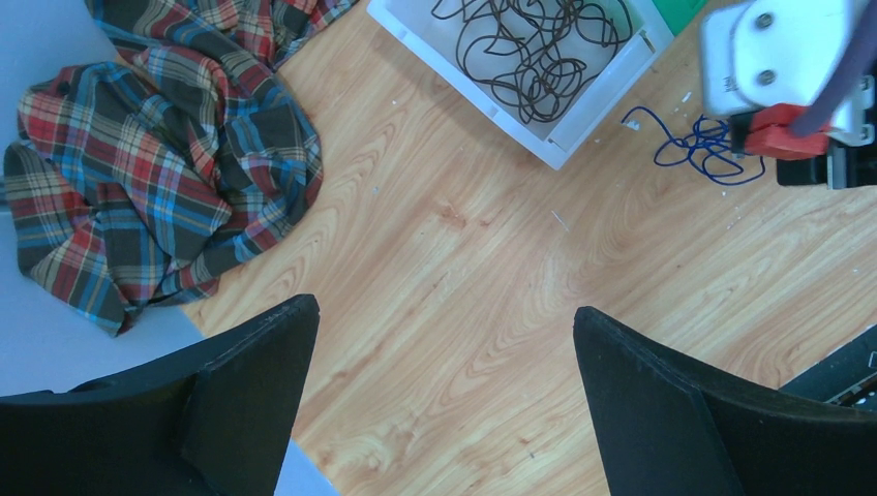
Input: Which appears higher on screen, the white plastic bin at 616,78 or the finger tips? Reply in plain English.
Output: In the picture, the white plastic bin at 616,78 appears higher than the finger tips.
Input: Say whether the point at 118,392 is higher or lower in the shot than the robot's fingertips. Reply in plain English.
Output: The point at 118,392 is lower in the shot.
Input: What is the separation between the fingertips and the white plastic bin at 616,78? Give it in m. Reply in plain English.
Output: The white plastic bin at 616,78 is located 0.249 metres from the end effector's fingertips.
